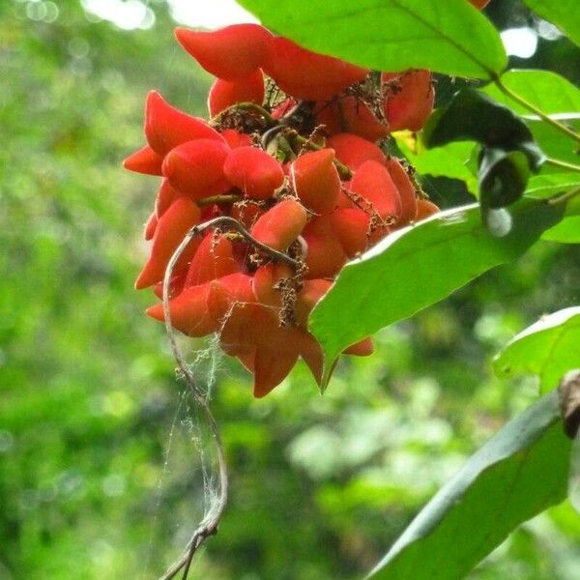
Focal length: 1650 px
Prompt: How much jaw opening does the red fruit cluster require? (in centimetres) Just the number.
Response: 9.6

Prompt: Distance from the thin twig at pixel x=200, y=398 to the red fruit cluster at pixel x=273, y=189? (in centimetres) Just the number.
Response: 6.8

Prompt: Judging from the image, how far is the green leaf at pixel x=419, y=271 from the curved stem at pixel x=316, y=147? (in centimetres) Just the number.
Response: 5.9

